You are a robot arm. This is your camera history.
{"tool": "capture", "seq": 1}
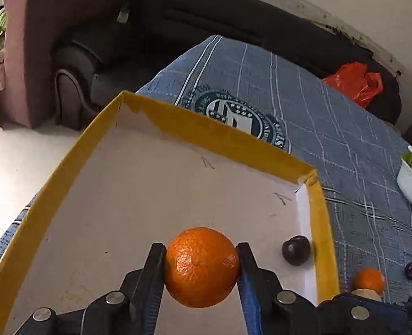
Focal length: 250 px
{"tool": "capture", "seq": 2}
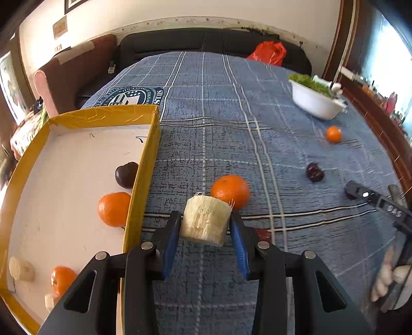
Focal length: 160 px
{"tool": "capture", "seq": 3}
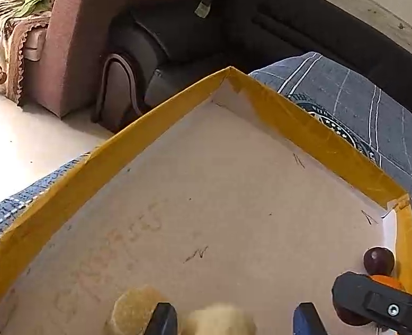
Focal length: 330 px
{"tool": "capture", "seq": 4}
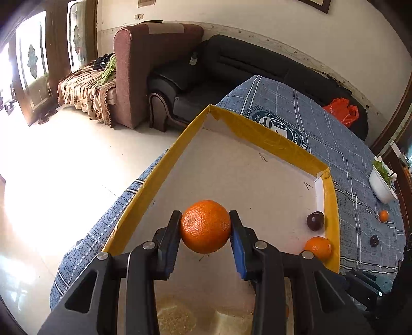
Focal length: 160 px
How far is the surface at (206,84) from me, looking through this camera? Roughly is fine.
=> 1221 mm
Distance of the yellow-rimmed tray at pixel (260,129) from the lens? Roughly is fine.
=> 219 mm
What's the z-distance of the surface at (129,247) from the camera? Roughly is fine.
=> 118 mm
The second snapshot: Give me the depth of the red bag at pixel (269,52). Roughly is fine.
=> 732 mm
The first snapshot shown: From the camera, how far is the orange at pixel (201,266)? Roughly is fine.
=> 92 mm
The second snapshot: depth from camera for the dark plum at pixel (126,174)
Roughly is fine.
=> 145 mm
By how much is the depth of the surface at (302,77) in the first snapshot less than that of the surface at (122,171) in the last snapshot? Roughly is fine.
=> 480 mm
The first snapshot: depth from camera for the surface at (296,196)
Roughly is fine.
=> 265 mm
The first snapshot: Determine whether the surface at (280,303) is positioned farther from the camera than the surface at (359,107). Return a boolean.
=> False
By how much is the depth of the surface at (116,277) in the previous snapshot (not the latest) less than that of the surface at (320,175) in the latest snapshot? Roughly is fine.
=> 60 mm
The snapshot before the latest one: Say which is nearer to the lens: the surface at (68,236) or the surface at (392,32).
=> The surface at (68,236)
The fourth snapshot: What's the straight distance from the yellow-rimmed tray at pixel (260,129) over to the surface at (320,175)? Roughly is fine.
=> 135 mm
